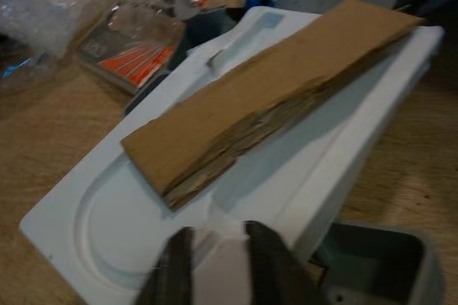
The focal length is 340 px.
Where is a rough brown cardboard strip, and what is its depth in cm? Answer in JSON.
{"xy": [260, 99], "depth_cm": 15.1}
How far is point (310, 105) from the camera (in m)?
0.151
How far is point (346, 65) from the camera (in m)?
0.149
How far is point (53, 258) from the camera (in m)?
0.133
